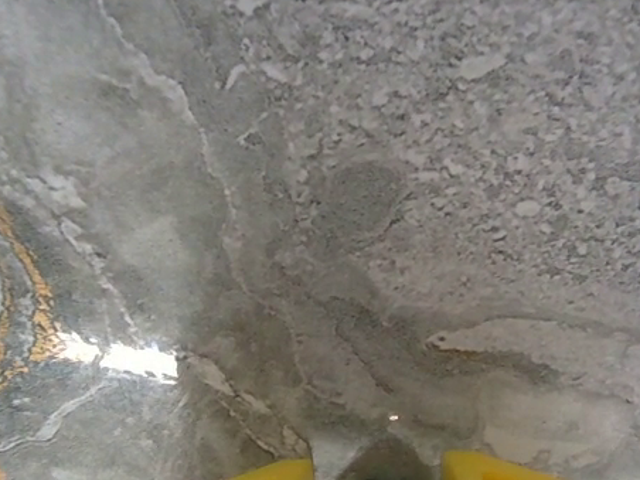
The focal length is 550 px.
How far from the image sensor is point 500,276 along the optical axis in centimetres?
7.9

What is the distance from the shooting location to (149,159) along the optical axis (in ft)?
0.249

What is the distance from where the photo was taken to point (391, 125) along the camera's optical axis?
0.073m

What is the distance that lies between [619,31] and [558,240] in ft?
0.093

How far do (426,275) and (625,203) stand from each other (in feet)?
0.098

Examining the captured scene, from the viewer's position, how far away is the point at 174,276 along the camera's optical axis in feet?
0.265

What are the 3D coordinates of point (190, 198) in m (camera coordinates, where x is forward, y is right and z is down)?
(0.077, -0.017, -0.005)

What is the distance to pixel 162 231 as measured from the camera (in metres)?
0.079

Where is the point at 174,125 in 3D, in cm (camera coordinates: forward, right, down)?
(7.4, -1.9, -1.5)

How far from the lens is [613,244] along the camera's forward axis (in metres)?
0.077

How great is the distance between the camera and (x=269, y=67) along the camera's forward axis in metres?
0.072

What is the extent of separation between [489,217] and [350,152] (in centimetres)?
2.2

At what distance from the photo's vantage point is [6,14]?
0.071 m

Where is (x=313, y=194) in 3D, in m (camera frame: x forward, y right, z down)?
(0.077, -0.001, -0.006)

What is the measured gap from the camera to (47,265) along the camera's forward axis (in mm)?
81

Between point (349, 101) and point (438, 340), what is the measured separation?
38 mm

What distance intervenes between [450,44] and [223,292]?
1.81 inches
